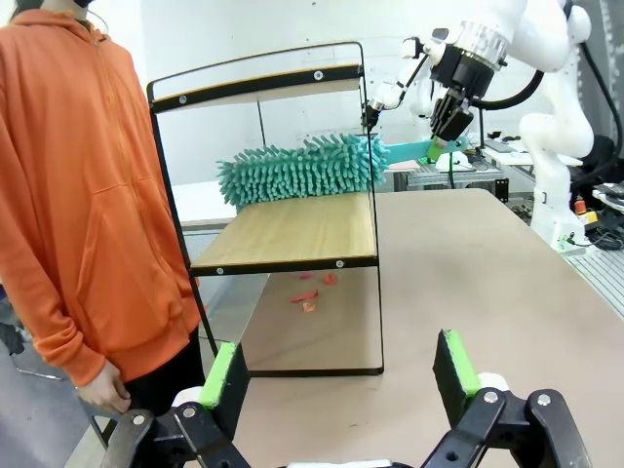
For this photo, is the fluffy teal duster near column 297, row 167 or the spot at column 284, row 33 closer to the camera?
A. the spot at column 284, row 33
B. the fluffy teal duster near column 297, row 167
B
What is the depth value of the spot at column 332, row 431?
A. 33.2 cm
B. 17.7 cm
A
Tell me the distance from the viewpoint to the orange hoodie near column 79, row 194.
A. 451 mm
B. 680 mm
A
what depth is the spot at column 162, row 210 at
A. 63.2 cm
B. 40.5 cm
A
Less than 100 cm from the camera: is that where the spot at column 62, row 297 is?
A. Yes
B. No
A
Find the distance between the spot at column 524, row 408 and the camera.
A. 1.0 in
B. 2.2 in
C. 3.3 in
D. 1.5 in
C
